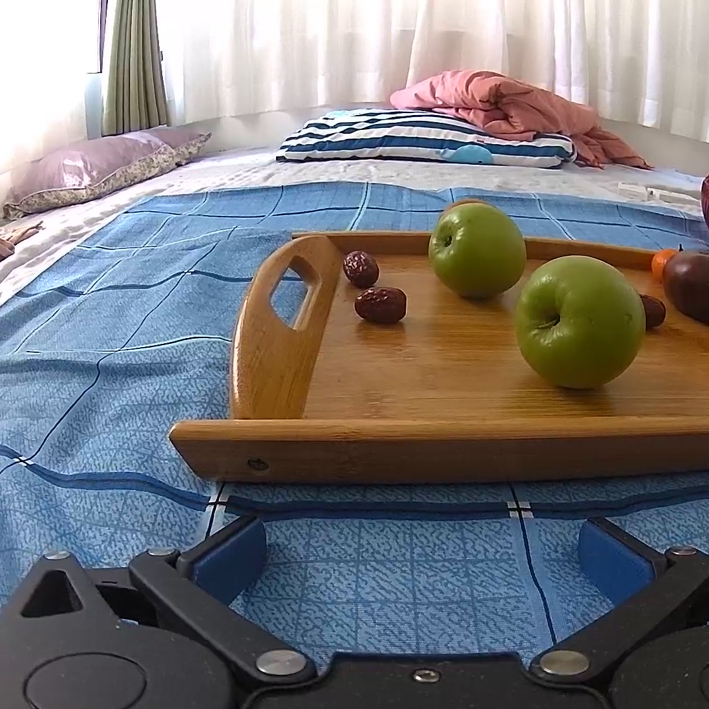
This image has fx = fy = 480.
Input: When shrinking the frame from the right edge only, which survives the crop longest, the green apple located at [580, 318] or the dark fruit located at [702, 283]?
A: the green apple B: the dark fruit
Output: A
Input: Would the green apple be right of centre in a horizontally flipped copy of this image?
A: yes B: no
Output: B
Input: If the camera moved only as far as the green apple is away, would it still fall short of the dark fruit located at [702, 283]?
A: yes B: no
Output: A
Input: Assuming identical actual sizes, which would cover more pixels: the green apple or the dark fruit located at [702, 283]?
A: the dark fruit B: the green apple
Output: B
